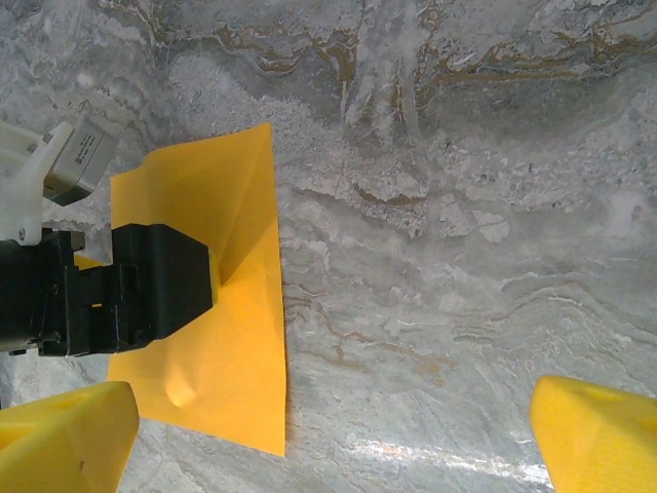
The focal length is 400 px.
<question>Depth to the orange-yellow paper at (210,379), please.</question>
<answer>About 274 mm</answer>
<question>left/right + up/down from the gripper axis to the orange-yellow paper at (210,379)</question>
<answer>Left 82 mm, then down 128 mm</answer>
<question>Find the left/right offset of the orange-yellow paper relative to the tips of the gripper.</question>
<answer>Left 82 mm</answer>
